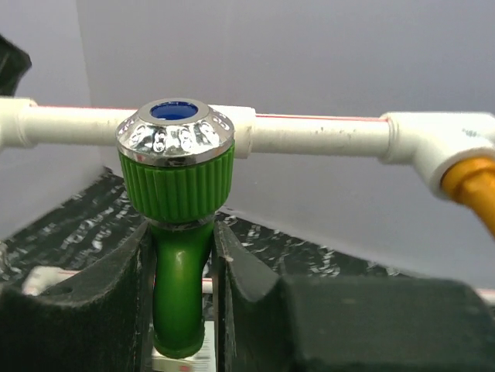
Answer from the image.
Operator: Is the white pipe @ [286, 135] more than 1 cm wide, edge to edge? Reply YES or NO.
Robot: YES
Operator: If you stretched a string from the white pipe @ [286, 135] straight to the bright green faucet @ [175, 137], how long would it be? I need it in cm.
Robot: Approximately 12.4 cm
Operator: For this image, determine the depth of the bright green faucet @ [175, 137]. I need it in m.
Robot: Approximately 0.100 m
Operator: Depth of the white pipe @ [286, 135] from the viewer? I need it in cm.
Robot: Approximately 20.7 cm
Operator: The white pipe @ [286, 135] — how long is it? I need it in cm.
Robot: Approximately 8.3 cm
